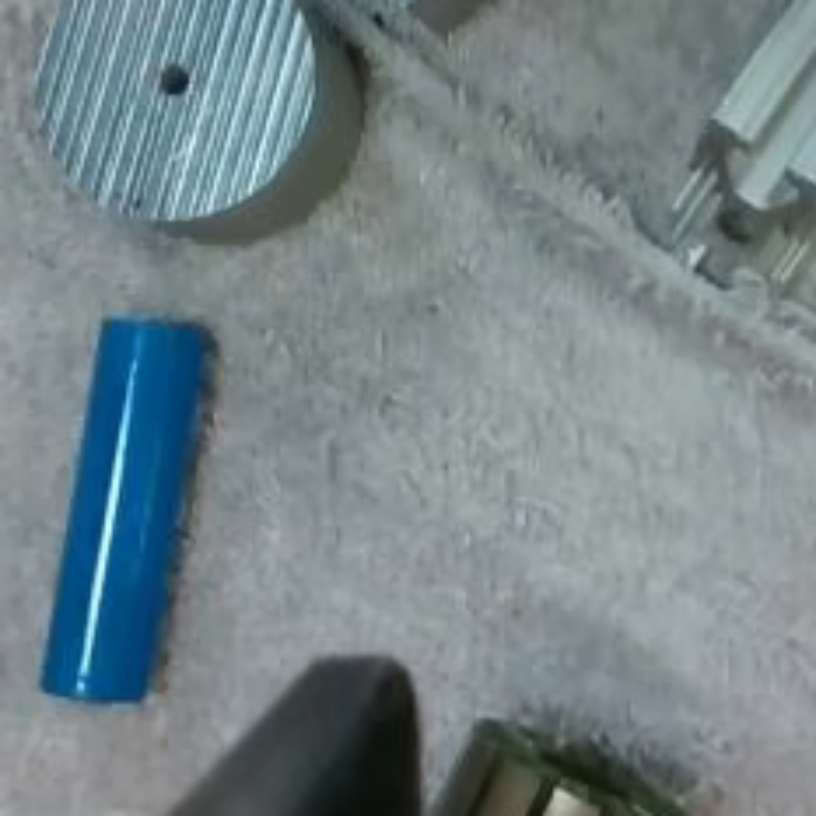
Let's figure out how wide the blue cylinder near column 148, row 386 is.
=> Probably around 0.018 m.
Whats the length of the blue cylinder near column 148, row 386
=> It's about 0.064 m long.
Depth to the blue cylinder near column 148, row 386, please.
=> The blue cylinder near column 148, row 386 sits about 0.363 m away.
